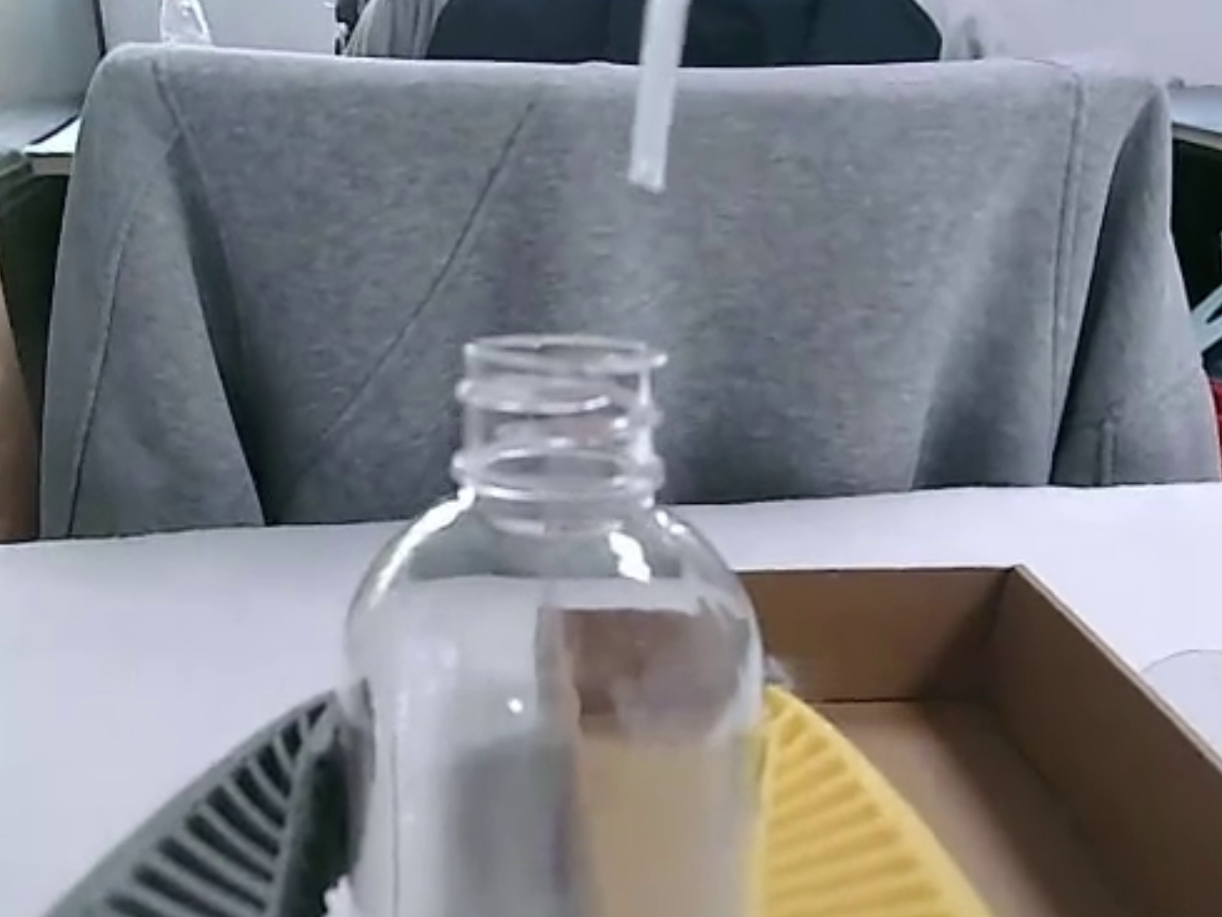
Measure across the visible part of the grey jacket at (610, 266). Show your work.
Real size ≈ 50.2 cm
Opposite edges: (56, 294), (1170, 238)
Size in the image = √((1170 − 56)² + (294 − 238)²) = 1115 px
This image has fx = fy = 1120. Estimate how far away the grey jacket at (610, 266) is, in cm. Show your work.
Distance from the camera = focal length × real size / size in the image = 1120 × 50.2 / 1115 = 50.4 cm
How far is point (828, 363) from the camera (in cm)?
51.8
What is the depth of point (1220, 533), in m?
0.47
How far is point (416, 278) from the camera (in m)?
0.49
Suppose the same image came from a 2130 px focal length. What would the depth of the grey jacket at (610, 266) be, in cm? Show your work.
Distance from the camera = focal length × real size / size in the image = 2130 × 50.2 / 1115 = 95.9 cm
